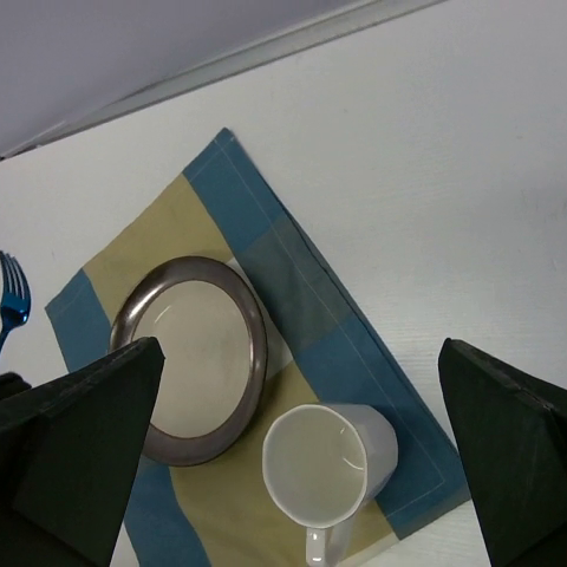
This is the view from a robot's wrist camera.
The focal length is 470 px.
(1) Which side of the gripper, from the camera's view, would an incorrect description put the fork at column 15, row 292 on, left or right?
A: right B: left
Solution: A
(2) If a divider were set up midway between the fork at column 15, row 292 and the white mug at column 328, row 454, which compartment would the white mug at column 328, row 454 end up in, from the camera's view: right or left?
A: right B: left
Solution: A
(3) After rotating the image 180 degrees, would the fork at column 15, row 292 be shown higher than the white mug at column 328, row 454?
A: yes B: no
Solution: B
